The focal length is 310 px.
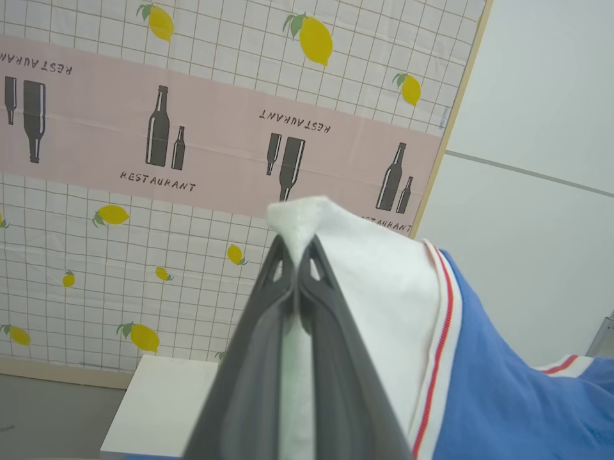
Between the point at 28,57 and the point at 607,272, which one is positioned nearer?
the point at 28,57

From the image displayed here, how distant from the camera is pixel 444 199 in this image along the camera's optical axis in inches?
43.20

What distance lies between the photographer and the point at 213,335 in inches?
35.47

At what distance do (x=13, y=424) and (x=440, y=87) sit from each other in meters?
1.386

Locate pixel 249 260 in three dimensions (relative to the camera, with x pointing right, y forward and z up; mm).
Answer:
(-157, 845, -82)

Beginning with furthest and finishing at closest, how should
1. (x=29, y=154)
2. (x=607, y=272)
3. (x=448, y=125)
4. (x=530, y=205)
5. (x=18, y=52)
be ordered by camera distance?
(x=607, y=272)
(x=530, y=205)
(x=448, y=125)
(x=29, y=154)
(x=18, y=52)

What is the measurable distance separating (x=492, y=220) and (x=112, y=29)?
4.177ft

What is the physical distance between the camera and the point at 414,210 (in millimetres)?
884

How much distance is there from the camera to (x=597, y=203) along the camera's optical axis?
4.033 feet

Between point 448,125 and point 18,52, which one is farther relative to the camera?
point 448,125

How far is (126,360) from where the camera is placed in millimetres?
878

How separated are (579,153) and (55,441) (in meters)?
1.837

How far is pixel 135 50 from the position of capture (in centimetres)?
62.3

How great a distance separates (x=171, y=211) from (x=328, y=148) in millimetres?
423

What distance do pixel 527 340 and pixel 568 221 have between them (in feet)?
1.769

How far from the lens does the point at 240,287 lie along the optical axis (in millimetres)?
863

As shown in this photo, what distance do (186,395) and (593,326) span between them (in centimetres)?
173.5

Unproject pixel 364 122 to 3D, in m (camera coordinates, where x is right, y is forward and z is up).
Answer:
(0.143, 0.779, 0.269)

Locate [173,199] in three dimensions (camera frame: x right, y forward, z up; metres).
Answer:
(-0.332, 0.746, 0.076)

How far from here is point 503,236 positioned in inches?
46.99

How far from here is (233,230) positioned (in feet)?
2.633

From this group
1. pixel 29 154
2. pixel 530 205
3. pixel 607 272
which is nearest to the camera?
pixel 29 154
